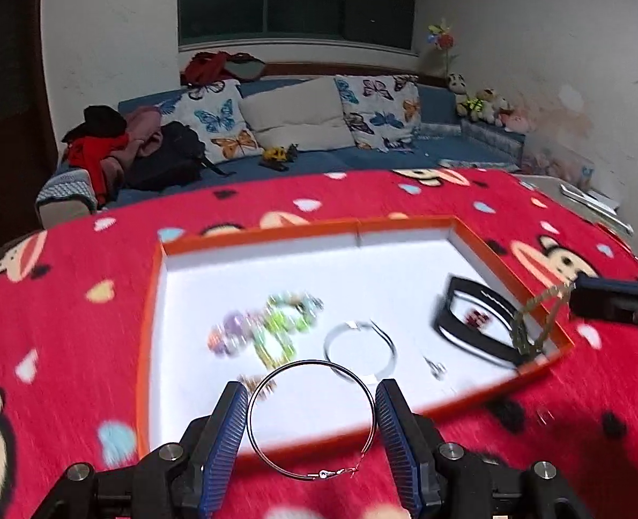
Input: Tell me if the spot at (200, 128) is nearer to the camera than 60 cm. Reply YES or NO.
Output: NO
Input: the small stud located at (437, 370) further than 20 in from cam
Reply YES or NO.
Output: NO
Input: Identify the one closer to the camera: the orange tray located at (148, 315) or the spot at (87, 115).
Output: the orange tray located at (148, 315)
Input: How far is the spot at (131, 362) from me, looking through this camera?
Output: about 19.9 cm
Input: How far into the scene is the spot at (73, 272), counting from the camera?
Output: about 27.9 cm
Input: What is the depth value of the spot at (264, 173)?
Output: about 136.9 cm
